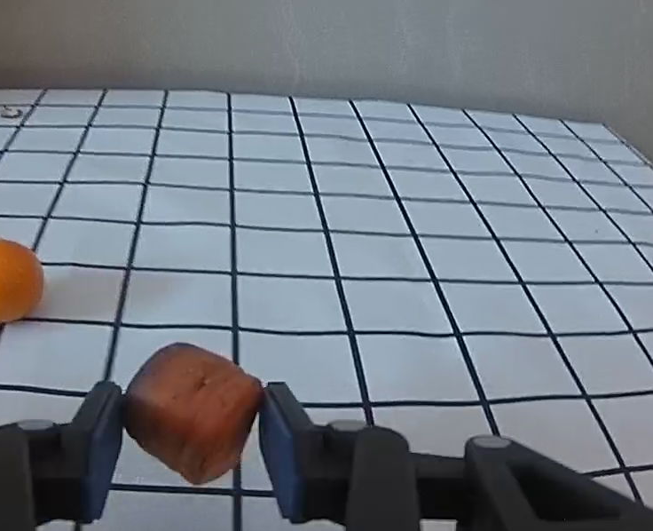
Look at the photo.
Query: For point (x=557, y=14) and point (x=208, y=314), which is farther from the camera?
Result: point (x=557, y=14)
Query: For point (x=346, y=115) and point (x=217, y=278), which is farther from the camera?
Result: point (x=346, y=115)
Query: For point (x=560, y=242) and point (x=607, y=331), which is farther from the camera?
Result: point (x=560, y=242)
